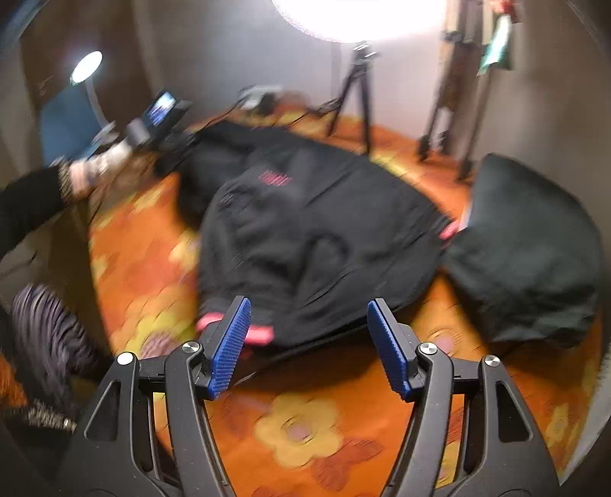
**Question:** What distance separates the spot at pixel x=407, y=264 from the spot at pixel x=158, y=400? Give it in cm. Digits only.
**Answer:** 29.3

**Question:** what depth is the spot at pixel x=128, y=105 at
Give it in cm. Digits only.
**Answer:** 104.4

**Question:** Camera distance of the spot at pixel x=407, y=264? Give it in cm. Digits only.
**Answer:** 23.8

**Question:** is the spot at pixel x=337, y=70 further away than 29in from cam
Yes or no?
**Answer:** no

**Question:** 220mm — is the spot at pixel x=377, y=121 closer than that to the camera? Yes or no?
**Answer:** no

